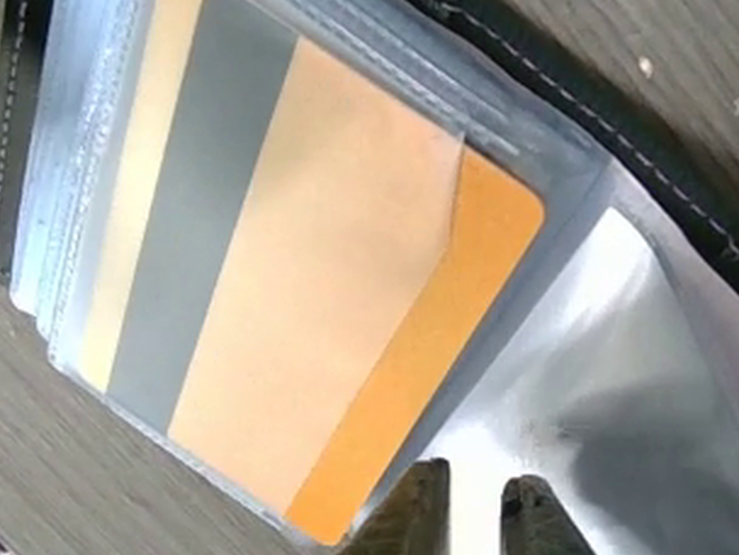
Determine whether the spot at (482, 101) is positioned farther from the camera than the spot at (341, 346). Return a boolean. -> False
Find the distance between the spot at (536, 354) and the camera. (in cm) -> 14cm
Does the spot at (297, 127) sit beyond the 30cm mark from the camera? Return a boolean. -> False
